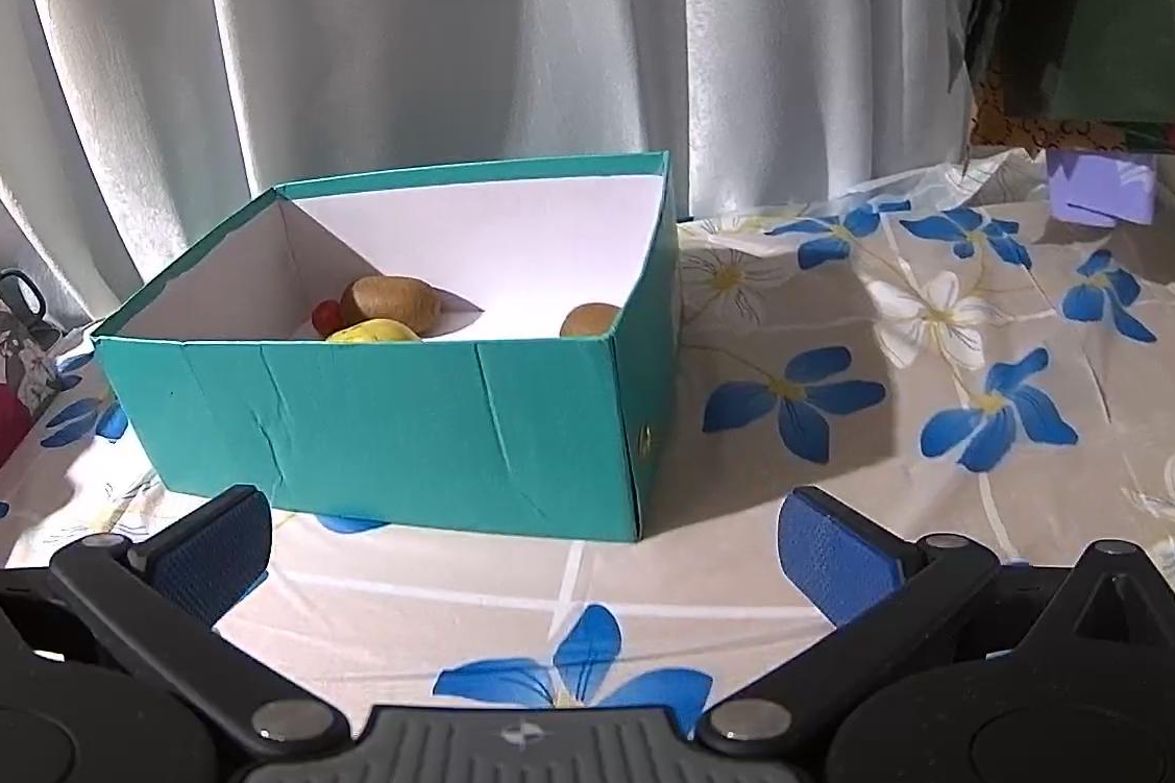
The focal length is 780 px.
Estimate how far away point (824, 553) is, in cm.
11.0
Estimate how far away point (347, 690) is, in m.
0.290
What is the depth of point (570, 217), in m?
0.489
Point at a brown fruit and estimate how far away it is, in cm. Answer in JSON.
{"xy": [382, 295], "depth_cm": 52.2}
